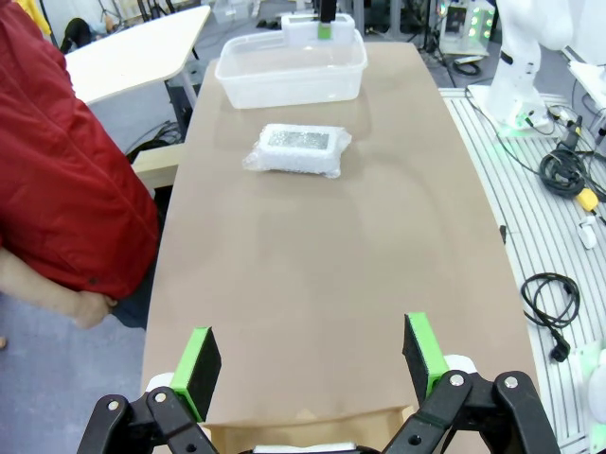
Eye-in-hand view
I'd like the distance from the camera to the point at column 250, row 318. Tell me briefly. Depth: 498mm.
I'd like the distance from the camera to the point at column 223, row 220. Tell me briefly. Depth: 595mm.
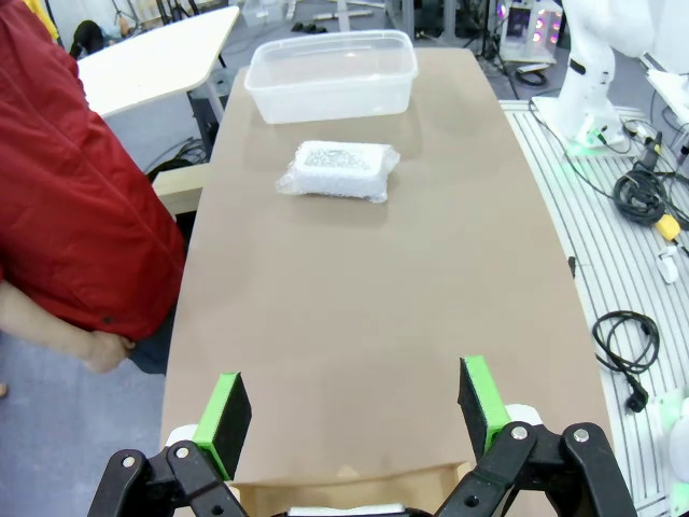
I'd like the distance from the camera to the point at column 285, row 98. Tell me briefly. Depth: 678mm.
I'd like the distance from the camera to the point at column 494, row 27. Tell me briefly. Depth: 2281mm.
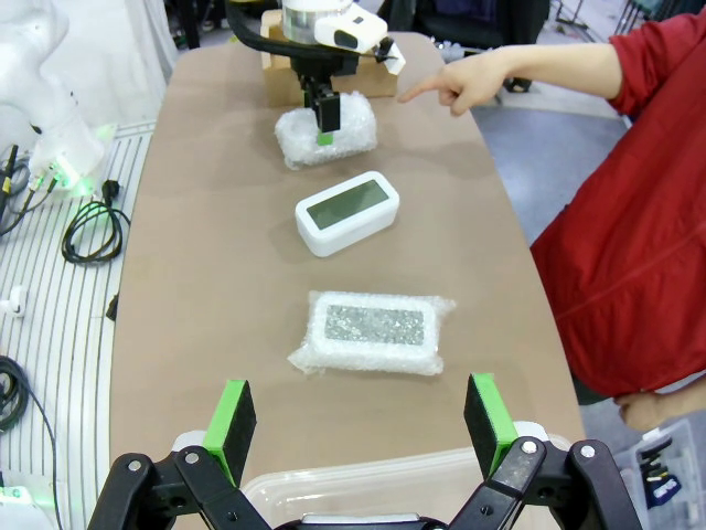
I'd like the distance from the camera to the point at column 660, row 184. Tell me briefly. Depth: 423mm.
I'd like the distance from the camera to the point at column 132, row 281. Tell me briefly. Depth: 512mm.
